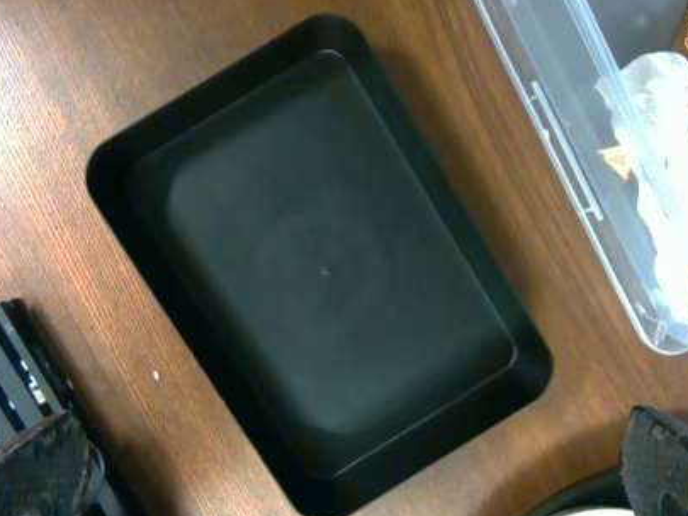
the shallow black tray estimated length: 11.1 inches
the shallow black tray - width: 7.7 inches
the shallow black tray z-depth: 14.4 inches
